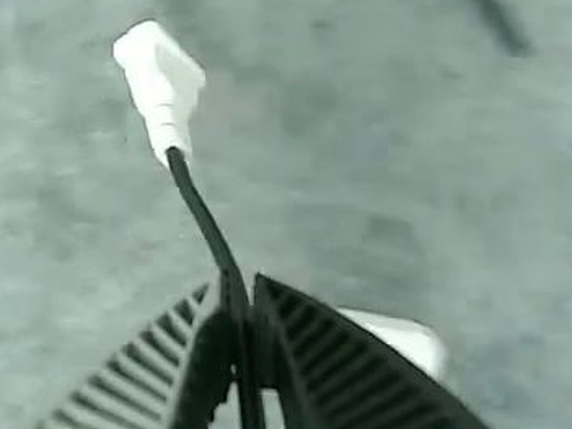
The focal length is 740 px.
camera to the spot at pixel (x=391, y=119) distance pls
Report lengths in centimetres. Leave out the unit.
20.0
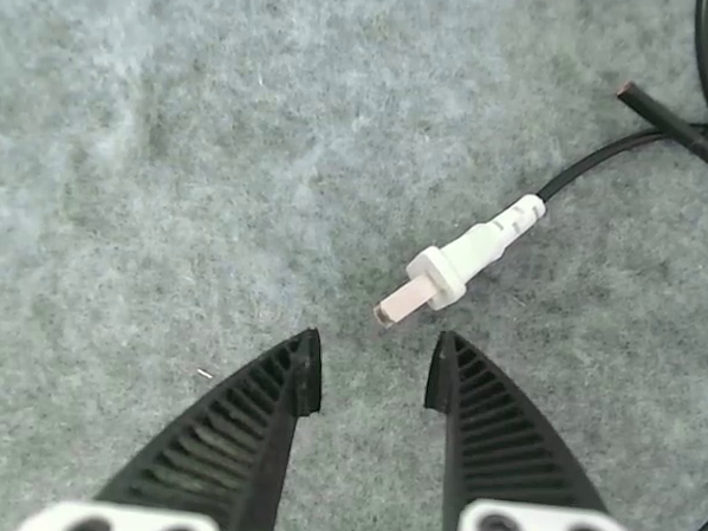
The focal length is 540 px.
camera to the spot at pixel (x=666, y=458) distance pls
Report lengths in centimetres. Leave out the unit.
15.7
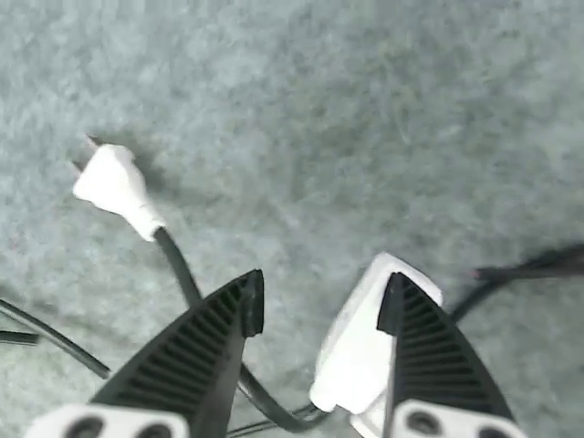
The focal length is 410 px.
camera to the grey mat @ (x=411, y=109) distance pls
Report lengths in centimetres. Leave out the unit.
14.4
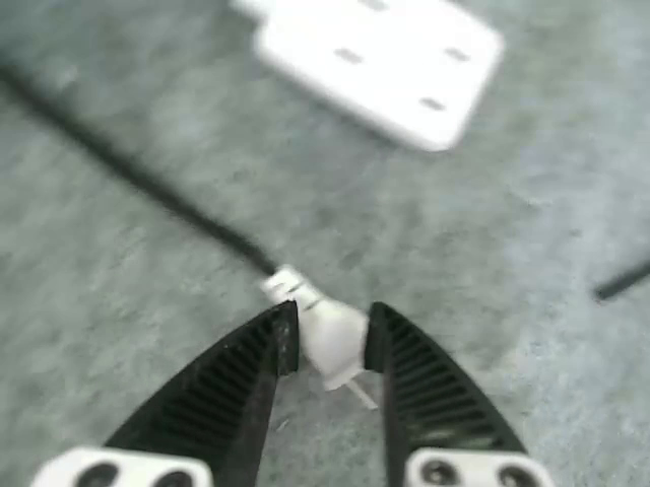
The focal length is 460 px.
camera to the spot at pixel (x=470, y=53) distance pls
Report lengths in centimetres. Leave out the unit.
12.8
